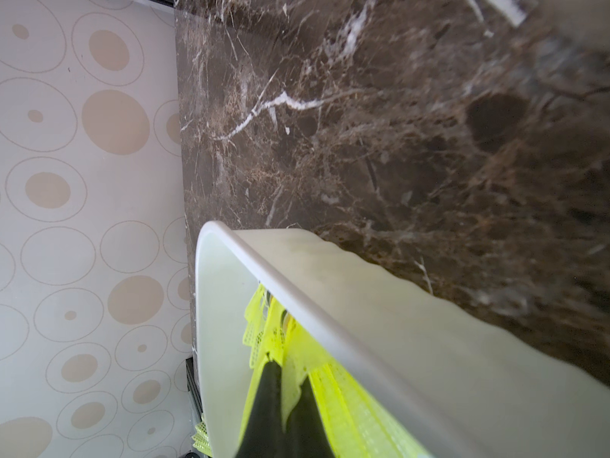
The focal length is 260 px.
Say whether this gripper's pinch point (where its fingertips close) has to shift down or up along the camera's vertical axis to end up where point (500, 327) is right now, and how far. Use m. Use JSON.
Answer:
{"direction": "up", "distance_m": 0.019}

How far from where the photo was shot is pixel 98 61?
1.354 ft

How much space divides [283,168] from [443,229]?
11.9 centimetres

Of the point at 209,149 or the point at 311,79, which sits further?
the point at 209,149

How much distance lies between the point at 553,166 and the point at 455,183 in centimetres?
2.6

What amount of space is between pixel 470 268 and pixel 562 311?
2.5cm

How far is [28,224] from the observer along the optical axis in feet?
1.308

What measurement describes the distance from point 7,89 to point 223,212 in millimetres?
405

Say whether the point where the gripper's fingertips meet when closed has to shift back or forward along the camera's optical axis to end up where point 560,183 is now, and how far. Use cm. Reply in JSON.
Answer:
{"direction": "back", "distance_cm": 1.7}

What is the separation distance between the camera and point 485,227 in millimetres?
93

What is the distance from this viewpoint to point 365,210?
13.4cm

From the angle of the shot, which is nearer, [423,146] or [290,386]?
[290,386]

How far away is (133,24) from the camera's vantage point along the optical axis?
0.432 metres

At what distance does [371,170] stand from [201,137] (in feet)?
0.978

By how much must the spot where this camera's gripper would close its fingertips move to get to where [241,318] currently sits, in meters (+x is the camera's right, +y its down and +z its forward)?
(-0.036, 0.007, 0.078)

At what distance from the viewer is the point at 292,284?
76 mm

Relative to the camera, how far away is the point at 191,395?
0.601m

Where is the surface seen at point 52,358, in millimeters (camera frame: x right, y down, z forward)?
(-489, 234, 456)

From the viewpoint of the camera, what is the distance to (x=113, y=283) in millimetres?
494

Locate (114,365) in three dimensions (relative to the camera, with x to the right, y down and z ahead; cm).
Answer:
(-41.6, 27.6, 52.5)

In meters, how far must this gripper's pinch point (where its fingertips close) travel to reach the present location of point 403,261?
0.067

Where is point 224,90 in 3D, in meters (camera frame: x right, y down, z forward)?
(-0.086, -0.137, 0.264)

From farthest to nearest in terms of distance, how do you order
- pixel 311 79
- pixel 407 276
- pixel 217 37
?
1. pixel 217 37
2. pixel 311 79
3. pixel 407 276

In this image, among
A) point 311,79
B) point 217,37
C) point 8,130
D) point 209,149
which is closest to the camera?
point 311,79

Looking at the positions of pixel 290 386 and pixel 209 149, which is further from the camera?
pixel 209 149

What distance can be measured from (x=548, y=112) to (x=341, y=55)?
9.3 cm

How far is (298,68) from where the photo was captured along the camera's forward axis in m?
0.164
